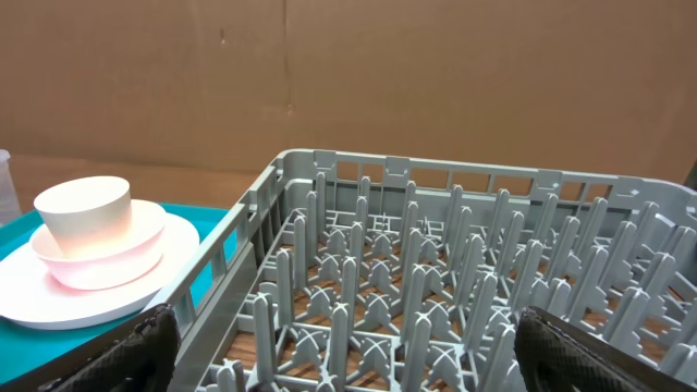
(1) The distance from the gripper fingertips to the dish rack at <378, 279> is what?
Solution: It's 276 millimeters.
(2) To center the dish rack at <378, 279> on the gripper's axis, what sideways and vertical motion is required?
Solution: It's 33 millimeters to the right and 159 millimeters down.
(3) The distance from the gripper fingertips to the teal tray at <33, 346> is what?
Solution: It's 337 millimeters.
